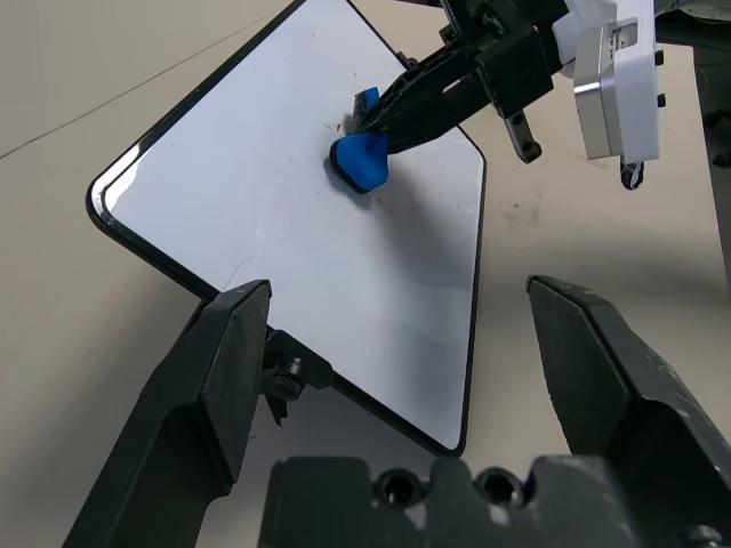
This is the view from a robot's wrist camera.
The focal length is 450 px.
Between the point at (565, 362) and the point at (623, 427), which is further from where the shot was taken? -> the point at (565, 362)
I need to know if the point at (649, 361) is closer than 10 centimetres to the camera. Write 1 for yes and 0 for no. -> 1
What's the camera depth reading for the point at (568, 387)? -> 9.9 centimetres
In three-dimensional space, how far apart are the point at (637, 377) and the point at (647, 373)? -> 0.2 centimetres
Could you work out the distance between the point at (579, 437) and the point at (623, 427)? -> 1.6 centimetres
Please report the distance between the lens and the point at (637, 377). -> 7.8 centimetres
